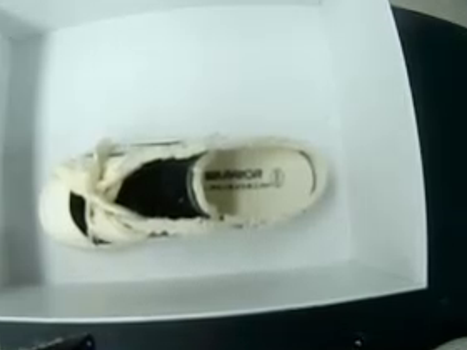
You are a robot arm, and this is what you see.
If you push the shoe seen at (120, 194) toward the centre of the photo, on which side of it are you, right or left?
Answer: left
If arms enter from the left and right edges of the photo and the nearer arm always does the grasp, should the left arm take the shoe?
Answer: yes
